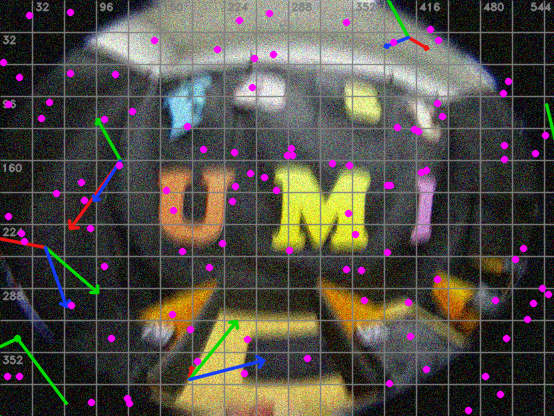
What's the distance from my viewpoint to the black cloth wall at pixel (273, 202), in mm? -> The depth is 628 millimeters.
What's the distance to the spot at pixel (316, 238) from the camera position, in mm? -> Its depth is about 612 millimeters.
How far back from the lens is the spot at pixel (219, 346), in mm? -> Depth: 413 millimeters.
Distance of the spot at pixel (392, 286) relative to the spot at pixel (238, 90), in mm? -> About 1190 millimeters, straight-line.
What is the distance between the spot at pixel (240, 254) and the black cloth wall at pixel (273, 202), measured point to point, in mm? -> Looks like 232 millimeters.
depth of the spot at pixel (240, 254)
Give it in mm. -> Roughly 605 millimeters from the viewpoint.
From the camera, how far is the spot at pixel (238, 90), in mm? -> Maybe 656 millimeters.
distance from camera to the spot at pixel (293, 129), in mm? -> About 645 millimeters from the camera.
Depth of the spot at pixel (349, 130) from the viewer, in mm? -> It's roughly 646 millimeters from the lens.
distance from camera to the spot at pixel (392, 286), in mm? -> Roughly 620 millimeters.
